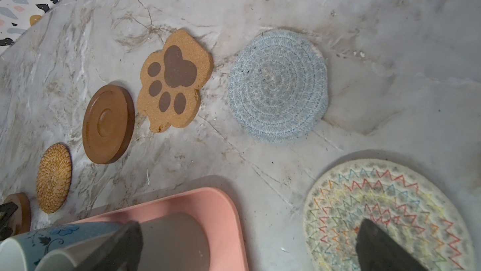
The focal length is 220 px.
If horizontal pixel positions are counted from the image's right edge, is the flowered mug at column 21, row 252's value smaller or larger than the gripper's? larger
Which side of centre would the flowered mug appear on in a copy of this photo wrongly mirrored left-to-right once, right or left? right
